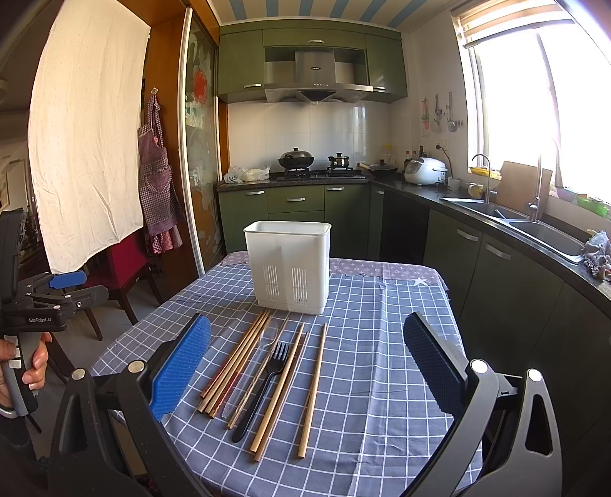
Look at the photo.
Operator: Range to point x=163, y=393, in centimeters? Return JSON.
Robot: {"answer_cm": 6.2}
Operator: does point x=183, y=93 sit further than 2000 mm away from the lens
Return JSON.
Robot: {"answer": false}
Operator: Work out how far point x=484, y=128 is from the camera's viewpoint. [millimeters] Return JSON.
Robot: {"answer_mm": 1167}
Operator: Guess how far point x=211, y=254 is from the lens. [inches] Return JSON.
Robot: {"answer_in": 66.6}
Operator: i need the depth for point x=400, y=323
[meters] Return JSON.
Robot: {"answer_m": 0.387}
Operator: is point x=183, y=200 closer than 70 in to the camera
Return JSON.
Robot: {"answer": true}
